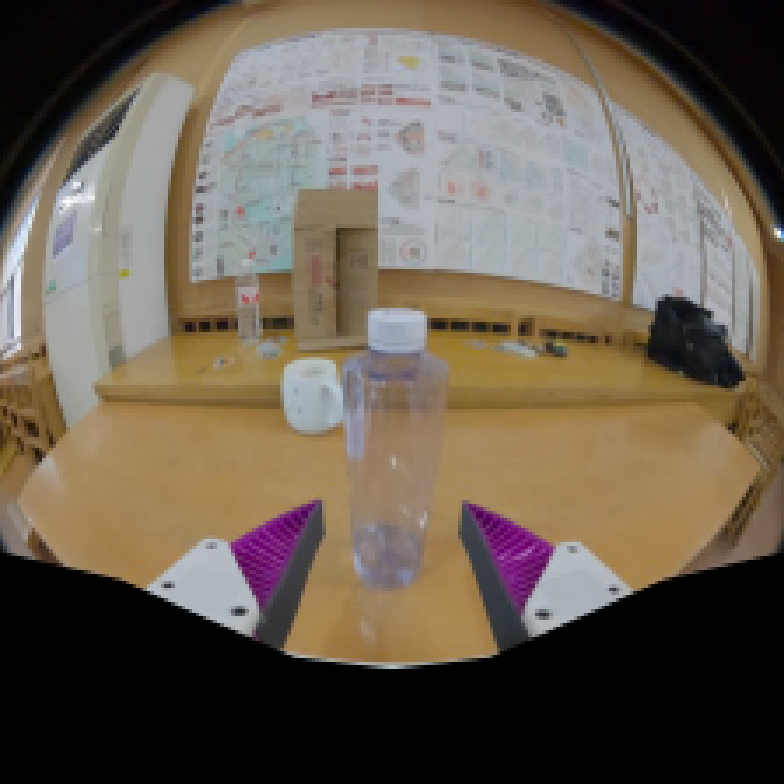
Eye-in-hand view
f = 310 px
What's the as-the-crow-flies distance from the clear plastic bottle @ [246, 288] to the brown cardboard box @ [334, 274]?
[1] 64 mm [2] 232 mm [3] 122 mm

2

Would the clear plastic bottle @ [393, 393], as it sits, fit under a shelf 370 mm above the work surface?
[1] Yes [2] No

1

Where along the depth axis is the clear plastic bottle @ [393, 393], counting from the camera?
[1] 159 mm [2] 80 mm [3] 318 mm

1

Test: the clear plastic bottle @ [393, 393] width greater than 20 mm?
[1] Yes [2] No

1

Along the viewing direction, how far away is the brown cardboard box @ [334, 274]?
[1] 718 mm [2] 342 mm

1

